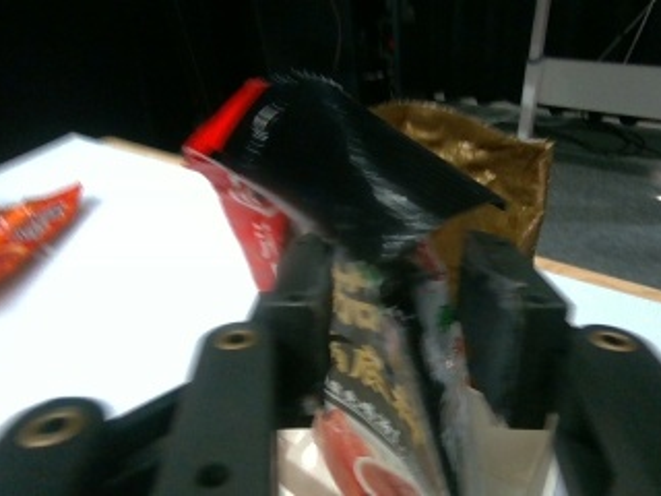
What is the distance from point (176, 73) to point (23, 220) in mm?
1261

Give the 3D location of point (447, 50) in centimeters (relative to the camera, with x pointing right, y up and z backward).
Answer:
(54.2, 91.5, -204.8)

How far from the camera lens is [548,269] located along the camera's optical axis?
0.355 meters

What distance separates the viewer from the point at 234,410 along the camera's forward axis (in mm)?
57

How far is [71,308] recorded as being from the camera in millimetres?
393

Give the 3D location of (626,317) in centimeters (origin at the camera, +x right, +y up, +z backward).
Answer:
(20.9, -4.9, -30.5)

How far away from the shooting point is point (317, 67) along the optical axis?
58.54 inches

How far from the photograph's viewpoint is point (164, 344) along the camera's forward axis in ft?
1.139

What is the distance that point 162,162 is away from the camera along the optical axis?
598 mm

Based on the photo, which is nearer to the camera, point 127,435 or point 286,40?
point 127,435

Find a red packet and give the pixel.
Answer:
(253, 207)

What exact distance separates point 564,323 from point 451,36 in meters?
2.213

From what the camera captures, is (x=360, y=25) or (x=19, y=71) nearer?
(x=19, y=71)

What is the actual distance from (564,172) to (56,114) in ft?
5.459

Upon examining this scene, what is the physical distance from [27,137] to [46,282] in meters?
1.041

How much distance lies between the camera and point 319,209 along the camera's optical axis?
10.3 cm

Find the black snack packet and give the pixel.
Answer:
(381, 311)

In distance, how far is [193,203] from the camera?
504 mm

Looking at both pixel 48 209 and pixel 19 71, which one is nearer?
pixel 48 209

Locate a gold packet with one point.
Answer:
(478,172)
